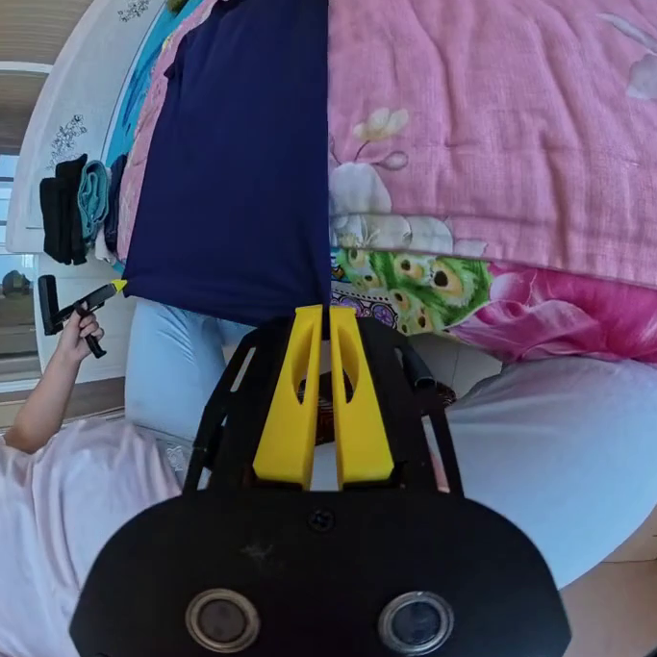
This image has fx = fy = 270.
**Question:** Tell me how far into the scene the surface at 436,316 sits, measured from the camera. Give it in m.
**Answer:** Depth: 0.182 m.

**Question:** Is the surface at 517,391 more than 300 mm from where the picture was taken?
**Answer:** no

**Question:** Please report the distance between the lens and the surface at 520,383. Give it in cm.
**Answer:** About 16.2 cm.

